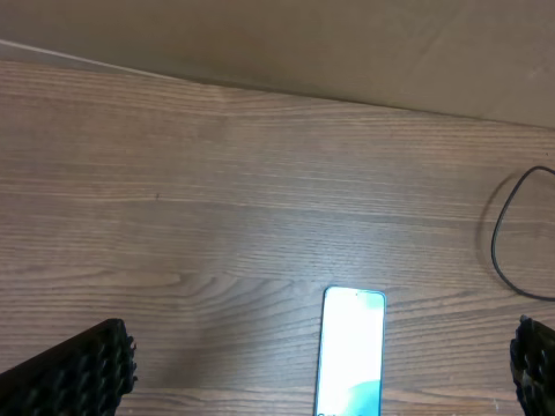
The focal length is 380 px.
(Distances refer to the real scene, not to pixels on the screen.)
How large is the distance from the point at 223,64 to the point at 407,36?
23.5 cm

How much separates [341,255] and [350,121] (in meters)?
0.19

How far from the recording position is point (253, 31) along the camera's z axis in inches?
17.25

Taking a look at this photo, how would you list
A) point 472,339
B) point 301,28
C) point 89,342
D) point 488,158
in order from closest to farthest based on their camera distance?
1. point 89,342
2. point 301,28
3. point 472,339
4. point 488,158

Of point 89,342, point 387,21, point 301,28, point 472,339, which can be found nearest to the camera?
point 89,342

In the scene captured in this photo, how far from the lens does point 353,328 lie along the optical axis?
442 mm

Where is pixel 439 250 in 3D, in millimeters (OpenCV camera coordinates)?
(217, 56, 483)

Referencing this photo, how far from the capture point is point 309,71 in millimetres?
488

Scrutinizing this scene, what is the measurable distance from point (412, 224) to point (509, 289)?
0.16 meters

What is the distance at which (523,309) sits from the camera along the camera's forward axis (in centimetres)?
47.0

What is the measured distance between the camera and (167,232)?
0.46 m

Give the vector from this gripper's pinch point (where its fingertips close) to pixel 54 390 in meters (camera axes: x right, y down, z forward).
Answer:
(-0.050, 0.001, -0.019)

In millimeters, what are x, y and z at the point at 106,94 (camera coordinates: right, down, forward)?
(-217, -146, 503)

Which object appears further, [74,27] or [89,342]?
[74,27]

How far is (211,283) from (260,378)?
0.399 ft

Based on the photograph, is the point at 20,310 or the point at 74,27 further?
the point at 74,27

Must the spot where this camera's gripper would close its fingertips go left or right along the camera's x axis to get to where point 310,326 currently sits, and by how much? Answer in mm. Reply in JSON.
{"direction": "right", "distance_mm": 32}

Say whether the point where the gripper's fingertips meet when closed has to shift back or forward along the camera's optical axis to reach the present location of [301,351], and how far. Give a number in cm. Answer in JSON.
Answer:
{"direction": "forward", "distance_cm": 34.2}

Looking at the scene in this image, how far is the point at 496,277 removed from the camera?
1.570ft

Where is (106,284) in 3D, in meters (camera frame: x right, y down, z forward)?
(-0.191, 0.087, 0.442)

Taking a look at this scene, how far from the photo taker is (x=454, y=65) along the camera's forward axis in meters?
0.44

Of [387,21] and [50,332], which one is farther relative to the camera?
[50,332]

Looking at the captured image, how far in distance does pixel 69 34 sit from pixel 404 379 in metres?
0.60

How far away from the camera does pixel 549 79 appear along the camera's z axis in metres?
0.44

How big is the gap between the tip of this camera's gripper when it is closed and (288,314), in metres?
0.36

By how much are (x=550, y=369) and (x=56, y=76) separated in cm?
58.3

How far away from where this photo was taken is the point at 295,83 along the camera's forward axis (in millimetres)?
515
